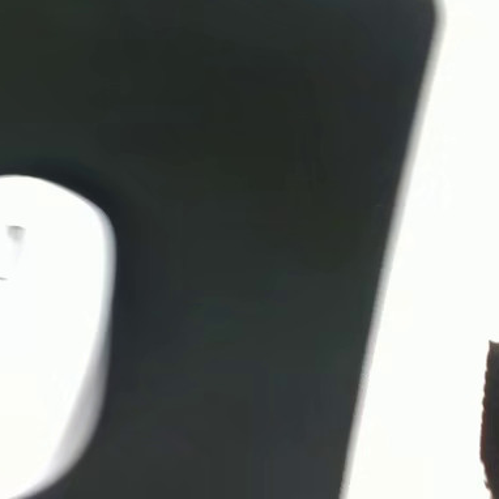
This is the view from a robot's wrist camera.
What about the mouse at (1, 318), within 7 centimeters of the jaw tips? No.
